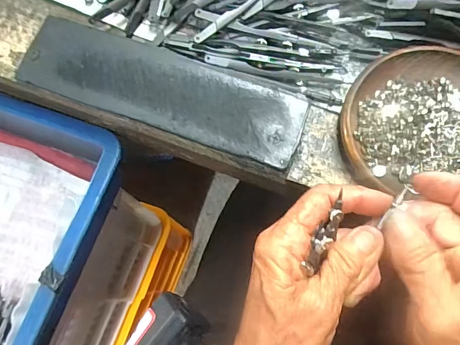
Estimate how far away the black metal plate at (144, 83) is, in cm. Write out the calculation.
Edges: (31, 44), (300, 135)
Actual size: about 20.6 cm
Size in pixels = sqrt((300 - 31)^2 + (135 - 44)^2) = 284 px
Focal length: about 390 px
Depth = focal length * actual size / size in pixels = 390 * 20.6 / 284 = 28.3 cm
